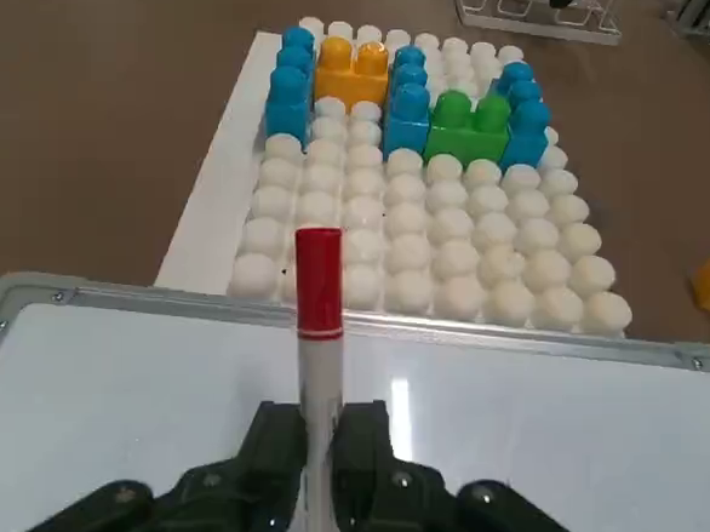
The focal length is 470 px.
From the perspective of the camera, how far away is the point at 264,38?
0.519 meters

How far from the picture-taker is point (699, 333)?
0.335 meters

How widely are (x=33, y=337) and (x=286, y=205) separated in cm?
16.4

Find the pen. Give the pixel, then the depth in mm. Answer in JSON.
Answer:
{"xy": [316, 347], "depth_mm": 130}

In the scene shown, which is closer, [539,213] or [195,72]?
[539,213]

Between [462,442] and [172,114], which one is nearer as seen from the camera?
[462,442]

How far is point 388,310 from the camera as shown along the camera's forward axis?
278mm

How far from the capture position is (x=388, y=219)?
1.058 feet

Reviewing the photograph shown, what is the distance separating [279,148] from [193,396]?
0.651 ft

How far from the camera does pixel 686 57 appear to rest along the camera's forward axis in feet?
2.207

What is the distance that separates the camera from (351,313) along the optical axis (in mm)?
271

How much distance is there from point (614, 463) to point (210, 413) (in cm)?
20.7

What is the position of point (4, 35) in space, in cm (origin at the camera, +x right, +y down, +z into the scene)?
(-34.6, -22.7, 46.4)

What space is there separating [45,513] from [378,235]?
0.741 ft

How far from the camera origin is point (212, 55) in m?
0.487

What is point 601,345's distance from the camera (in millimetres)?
278

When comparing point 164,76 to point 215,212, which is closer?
point 215,212

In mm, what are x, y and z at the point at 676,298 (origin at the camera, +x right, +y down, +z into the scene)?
(246, 25, 355)
